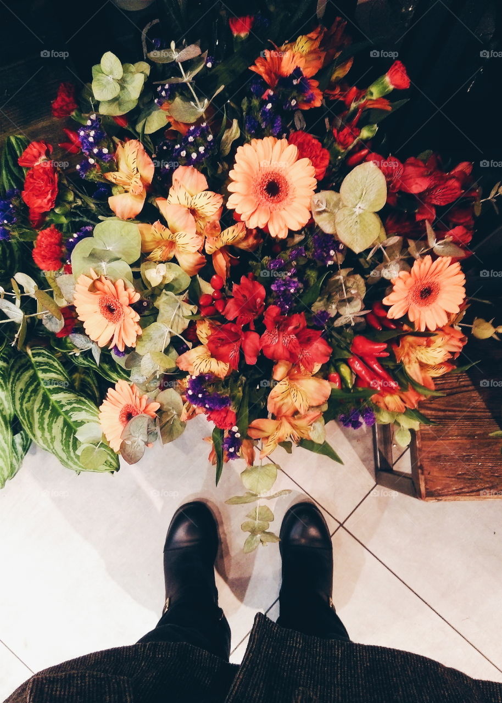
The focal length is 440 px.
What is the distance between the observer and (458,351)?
0.71m

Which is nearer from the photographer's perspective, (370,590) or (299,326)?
(299,326)

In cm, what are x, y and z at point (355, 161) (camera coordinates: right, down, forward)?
(17, -30, 70)

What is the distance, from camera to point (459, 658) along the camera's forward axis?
1343 millimetres

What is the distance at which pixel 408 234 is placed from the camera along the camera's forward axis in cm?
74

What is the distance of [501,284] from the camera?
1096 millimetres

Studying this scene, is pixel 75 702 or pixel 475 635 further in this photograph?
pixel 475 635

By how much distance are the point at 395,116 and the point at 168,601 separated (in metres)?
1.42

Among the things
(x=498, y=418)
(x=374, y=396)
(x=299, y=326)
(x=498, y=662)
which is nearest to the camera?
(x=299, y=326)

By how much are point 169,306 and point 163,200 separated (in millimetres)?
162

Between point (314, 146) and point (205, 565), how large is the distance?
1177mm

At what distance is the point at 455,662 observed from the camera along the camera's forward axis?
4.40 feet

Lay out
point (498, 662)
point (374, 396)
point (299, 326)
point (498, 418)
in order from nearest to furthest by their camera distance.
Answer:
point (299, 326), point (374, 396), point (498, 418), point (498, 662)

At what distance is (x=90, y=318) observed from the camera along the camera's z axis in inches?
25.4

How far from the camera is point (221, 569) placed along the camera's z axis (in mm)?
1402

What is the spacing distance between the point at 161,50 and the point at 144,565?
1.37 m

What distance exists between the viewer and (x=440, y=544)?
1.38 metres

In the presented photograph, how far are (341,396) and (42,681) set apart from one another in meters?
0.62

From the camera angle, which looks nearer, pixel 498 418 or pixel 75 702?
pixel 75 702

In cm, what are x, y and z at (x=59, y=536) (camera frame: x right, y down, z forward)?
(-61, 59, 141)

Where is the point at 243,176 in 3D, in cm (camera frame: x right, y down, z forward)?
(-1, -25, 62)

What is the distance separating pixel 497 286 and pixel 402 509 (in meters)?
0.73

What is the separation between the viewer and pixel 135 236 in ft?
2.06
